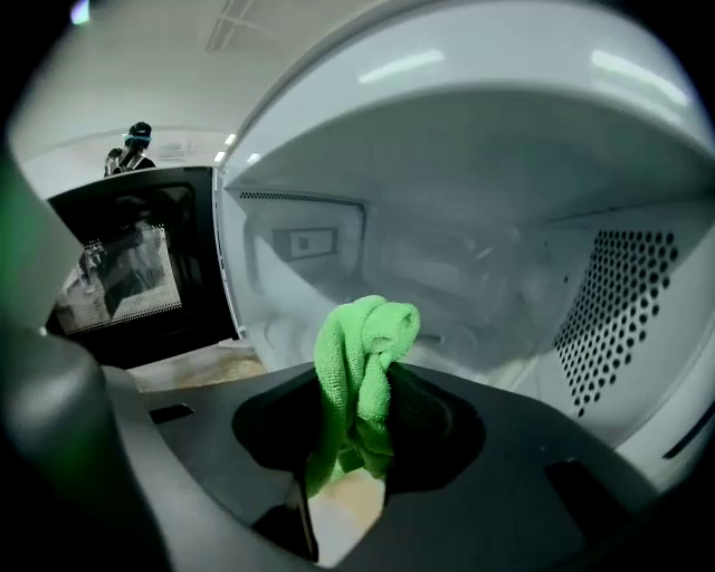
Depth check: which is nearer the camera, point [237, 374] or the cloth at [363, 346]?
The cloth at [363, 346]
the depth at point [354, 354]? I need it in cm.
9.3cm
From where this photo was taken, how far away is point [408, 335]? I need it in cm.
9.6cm
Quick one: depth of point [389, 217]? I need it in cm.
31.4cm
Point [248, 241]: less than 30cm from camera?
Yes
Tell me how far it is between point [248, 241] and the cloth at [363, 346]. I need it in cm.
20.1cm
